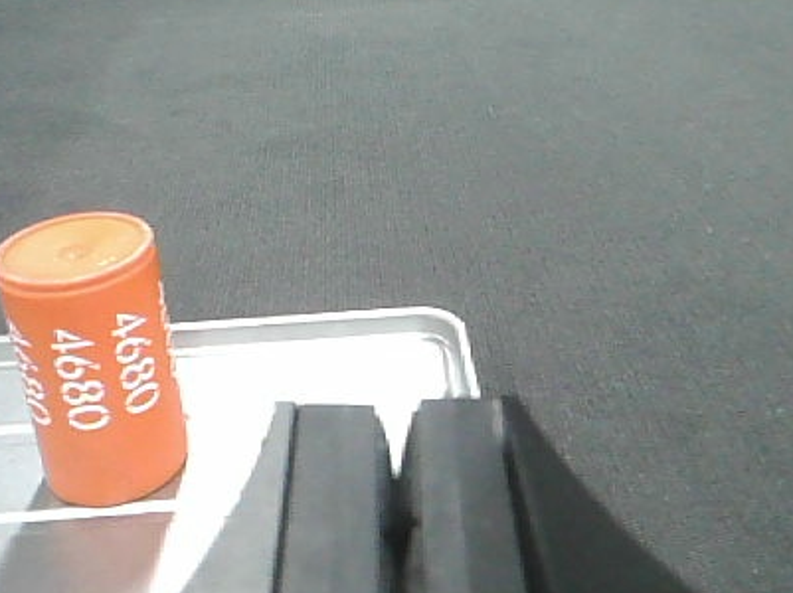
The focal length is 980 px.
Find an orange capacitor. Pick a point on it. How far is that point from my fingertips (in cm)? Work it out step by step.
Where the fingertips would meet: pixel (386, 442), depth ≈ 12.0 cm
Orange capacitor: pixel (91, 360), depth ≈ 28.2 cm
Forward = object depth - fingertip depth = 28.2 - 12.0 = 16.2 cm
Right of the fingertips ≈ -8.4 cm
Down from the fingertips ≈ 1.7 cm
Straight-line distance = √(forward² + right² + down²) = √(16.2² + (-8.4)² + 1.7²) = 18.3 cm
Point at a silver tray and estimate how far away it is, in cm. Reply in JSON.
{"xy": [327, 348], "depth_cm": 37.6}
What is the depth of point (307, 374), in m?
0.36
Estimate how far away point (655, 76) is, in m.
0.64
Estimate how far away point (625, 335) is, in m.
0.38
